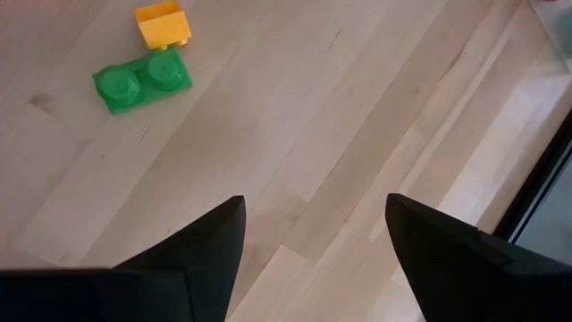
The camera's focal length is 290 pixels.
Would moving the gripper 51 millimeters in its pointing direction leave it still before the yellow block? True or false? True.
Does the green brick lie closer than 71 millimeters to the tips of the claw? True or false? False.
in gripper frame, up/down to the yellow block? Up: 74 millimeters.
